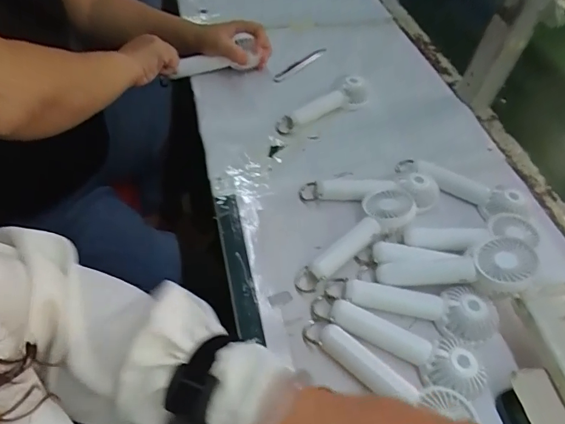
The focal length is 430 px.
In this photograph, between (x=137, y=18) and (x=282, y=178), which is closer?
(x=282, y=178)

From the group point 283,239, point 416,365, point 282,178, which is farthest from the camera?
point 282,178

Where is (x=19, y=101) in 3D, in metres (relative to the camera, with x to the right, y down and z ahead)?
(-0.223, -0.093, 0.361)

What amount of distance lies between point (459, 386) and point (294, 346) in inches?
5.76

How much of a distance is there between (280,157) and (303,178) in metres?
0.046

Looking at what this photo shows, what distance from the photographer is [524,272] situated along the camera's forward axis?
401 millimetres

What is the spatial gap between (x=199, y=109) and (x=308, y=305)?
38.8cm

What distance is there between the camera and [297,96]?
0.692 meters

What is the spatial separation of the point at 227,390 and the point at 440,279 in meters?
0.253

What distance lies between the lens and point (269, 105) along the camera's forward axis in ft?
2.217

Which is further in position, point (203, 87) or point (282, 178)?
point (203, 87)

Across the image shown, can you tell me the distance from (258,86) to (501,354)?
49.5cm

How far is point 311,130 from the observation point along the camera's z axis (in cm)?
60.2

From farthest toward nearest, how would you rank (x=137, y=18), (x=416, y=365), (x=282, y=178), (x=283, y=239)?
(x=137, y=18) > (x=282, y=178) > (x=283, y=239) > (x=416, y=365)

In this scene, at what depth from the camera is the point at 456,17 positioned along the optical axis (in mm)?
1110

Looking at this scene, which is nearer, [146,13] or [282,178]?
[282,178]

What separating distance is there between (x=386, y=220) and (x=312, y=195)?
9.6 cm

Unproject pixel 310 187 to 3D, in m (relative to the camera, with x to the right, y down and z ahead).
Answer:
(0.034, -0.030, 0.519)

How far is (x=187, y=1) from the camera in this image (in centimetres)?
85.2

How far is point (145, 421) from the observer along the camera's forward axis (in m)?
0.303

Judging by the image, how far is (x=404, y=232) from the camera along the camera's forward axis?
0.476 metres

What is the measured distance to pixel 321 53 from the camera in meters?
0.745

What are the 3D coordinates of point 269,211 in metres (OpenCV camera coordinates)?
(-0.016, 0.000, 0.504)
